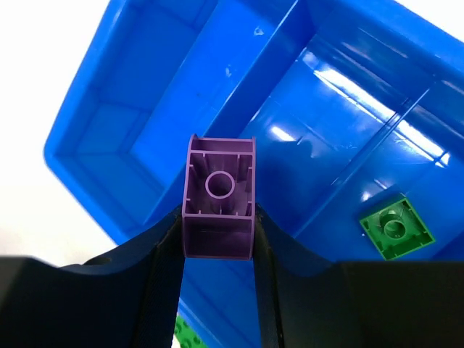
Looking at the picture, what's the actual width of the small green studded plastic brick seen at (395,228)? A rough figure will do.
I'd put it at 0.03 m.
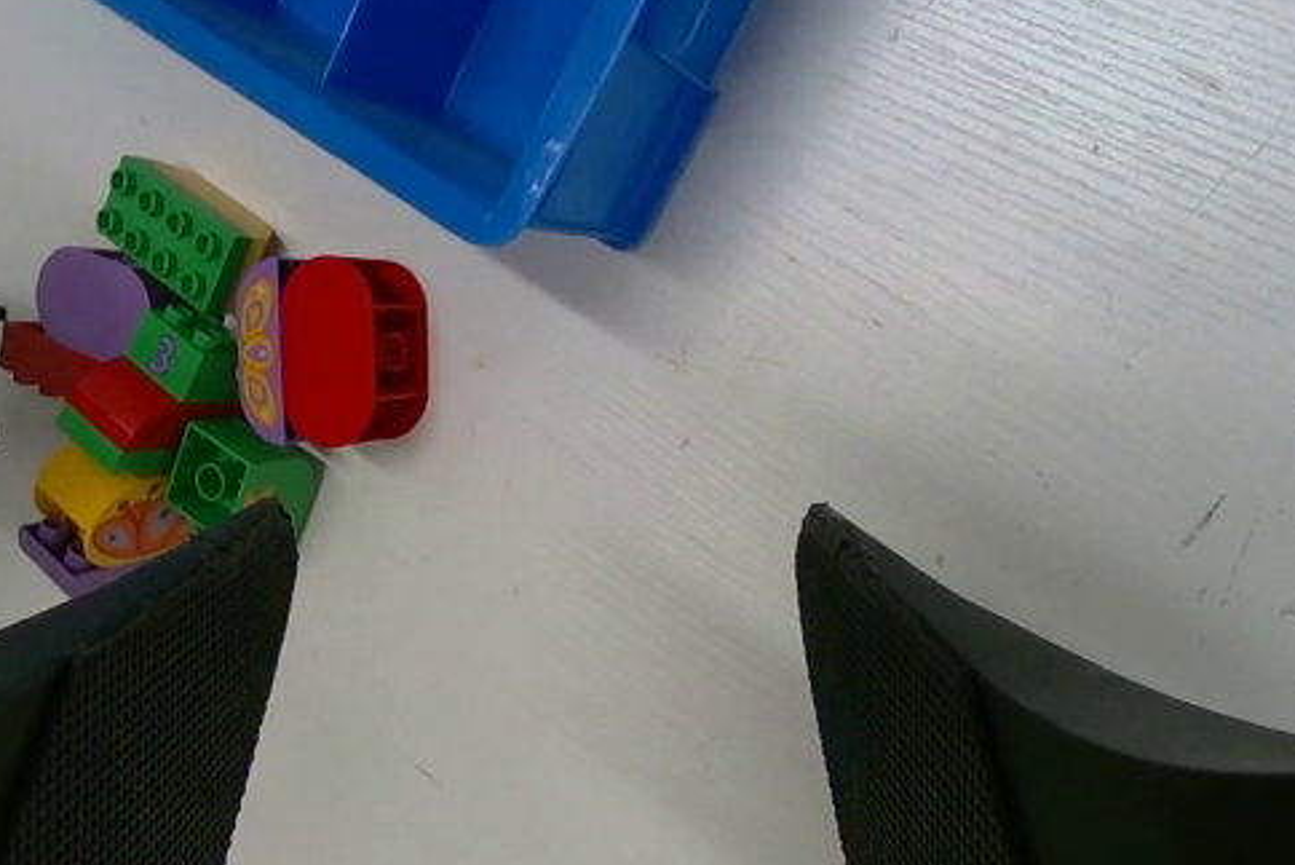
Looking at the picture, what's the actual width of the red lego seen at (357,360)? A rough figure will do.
I'd put it at 0.05 m.
